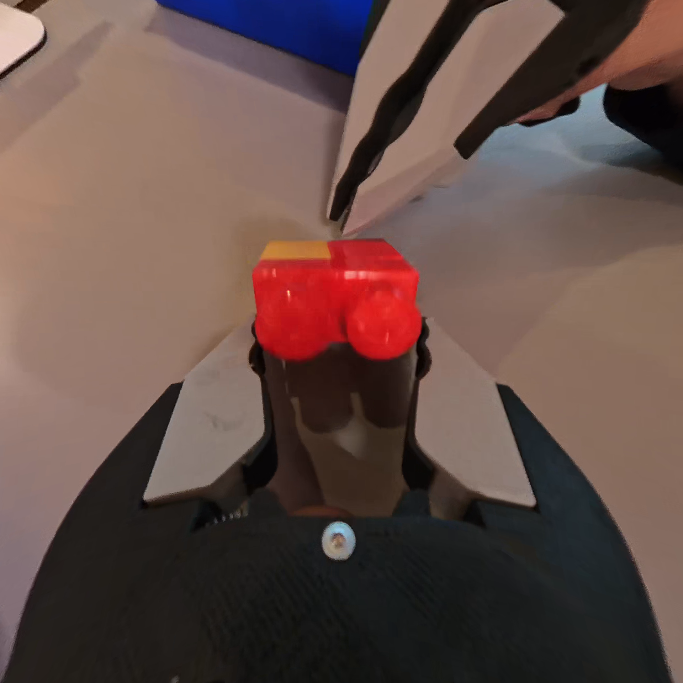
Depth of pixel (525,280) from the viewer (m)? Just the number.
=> 0.177
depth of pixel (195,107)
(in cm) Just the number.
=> 21.7
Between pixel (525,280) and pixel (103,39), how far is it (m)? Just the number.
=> 0.383
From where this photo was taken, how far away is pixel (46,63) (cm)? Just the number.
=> 22.8
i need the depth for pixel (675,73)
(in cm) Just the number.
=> 12.8
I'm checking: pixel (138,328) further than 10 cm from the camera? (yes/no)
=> yes
